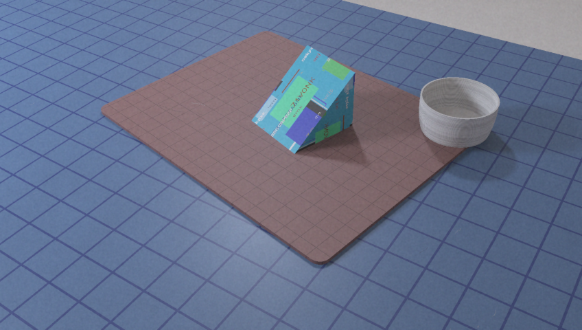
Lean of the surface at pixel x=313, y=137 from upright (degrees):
0
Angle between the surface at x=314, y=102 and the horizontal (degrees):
39
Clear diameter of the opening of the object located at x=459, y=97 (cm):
5.8
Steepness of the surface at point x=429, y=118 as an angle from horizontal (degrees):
88
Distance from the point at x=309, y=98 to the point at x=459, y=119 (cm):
11.6
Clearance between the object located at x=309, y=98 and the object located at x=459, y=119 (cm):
5.2
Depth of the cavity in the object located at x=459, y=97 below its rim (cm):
2.7
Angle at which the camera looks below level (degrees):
39
